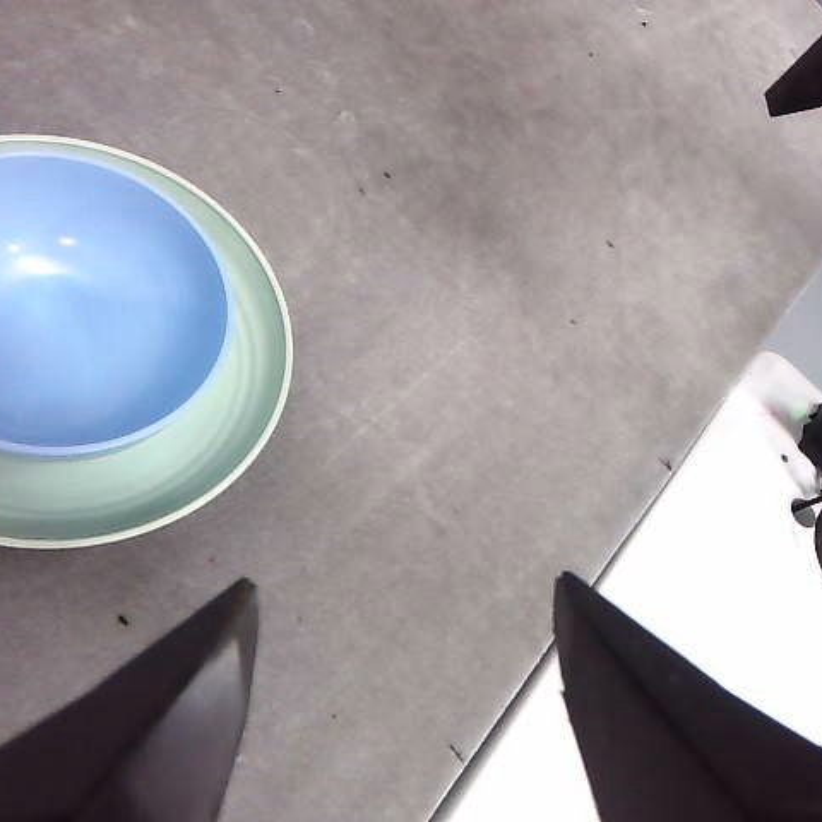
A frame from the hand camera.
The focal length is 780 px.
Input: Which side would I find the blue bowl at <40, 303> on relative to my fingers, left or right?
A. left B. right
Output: A. left
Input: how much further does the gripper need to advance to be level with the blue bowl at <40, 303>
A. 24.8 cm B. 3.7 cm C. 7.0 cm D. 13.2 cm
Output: A. 24.8 cm
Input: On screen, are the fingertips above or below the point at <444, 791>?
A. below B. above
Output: B. above
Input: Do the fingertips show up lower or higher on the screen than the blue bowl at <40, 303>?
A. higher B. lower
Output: B. lower
